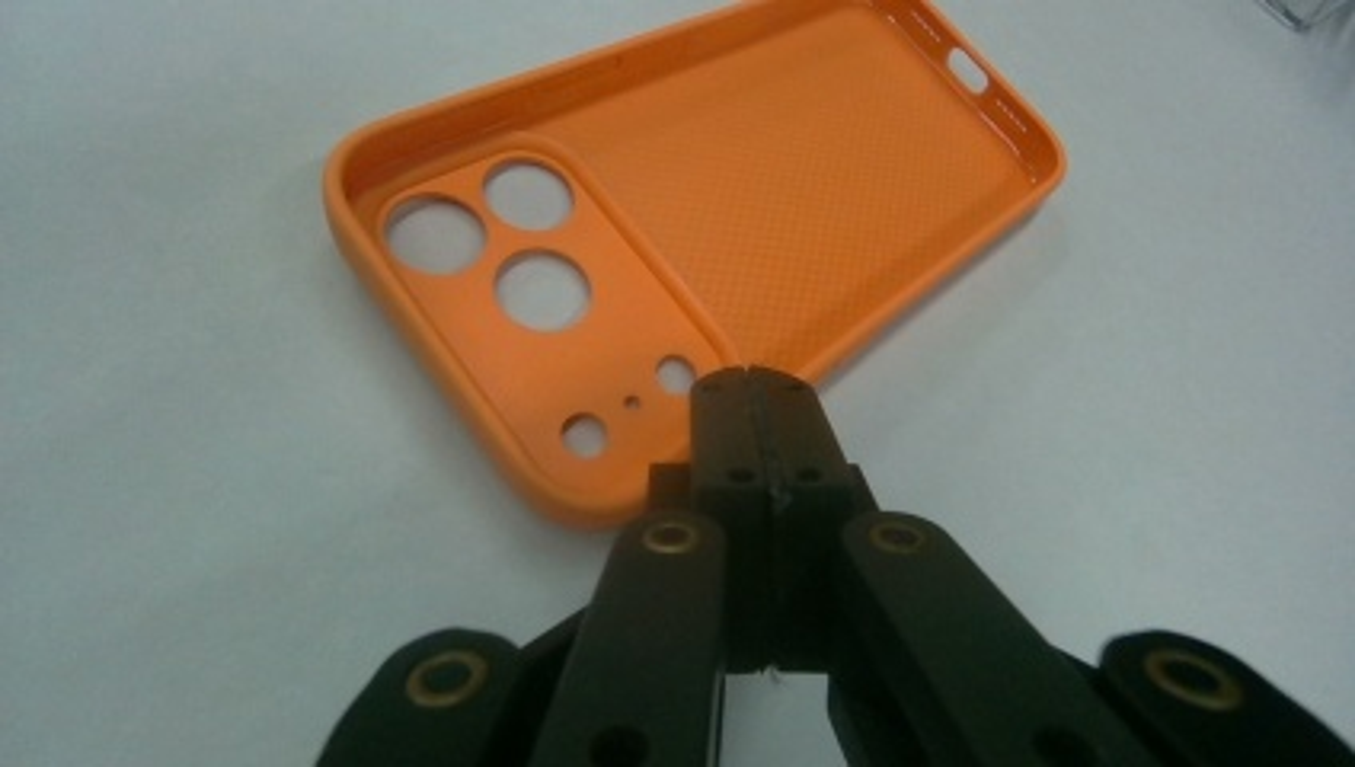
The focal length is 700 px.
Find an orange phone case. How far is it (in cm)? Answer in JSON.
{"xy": [797, 151], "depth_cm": 15.3}
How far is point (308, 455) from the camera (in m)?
0.11
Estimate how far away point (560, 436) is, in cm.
10.1
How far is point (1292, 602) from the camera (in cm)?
15.3
